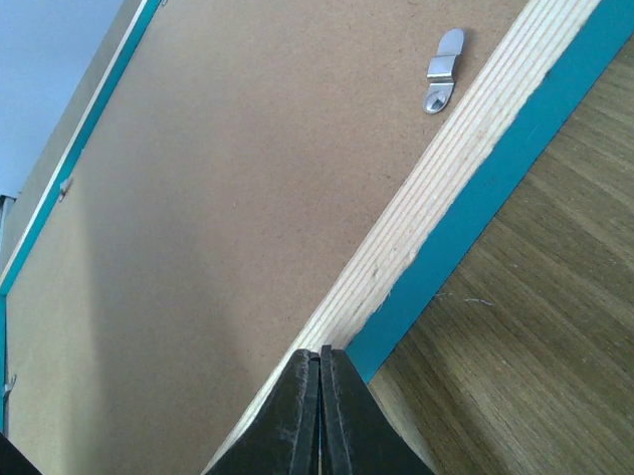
- Is it the point at (x=267, y=15) or the small silver metal clip at (x=444, y=70) that's farther from the camera?
- the point at (x=267, y=15)
- i need the depth for the point at (x=512, y=393)
- 8.6 cm
- From the camera, how far is the point at (x=514, y=415)?
- 8.4 cm
- What's the camera's distance to the point at (x=545, y=295)?
- 8.7 cm
- If I'm looking through this camera, how far away is the point at (x=7, y=364)?
- 31.0 cm
- 10 cm: is the point at (x=55, y=266) farther than that from the camera?
- yep
- Tell me the distance between the camera and the point at (x=305, y=104).
- 16.0 cm
- How far does the small silver metal clip at (x=444, y=70) sit from the point at (x=7, y=364)?
- 37.5 cm
